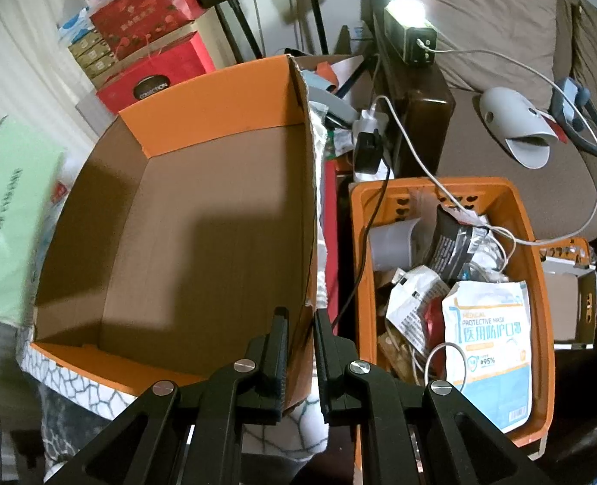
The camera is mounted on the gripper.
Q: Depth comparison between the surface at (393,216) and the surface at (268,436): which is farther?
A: the surface at (393,216)
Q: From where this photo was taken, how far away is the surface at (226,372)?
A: 2.9 in
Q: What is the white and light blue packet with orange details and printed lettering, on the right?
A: A packet of protective masks
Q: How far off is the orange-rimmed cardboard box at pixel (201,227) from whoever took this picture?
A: 10.0 in
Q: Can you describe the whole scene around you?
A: You are in a cluttered indoor space, with your two black gripper fingers reaching in from the bottom of the view. An empty cardboard box sits open on the left, next to an orange plastic basket filled with packets, cables and other odds and ends. Behind them are red bags or boxes, a lit device with a white cable, and a brownish sofa.
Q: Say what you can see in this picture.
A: Your black gripper is in front of an open, empty cardboard box, with a basket of assorted items beside it and a sofa behind.
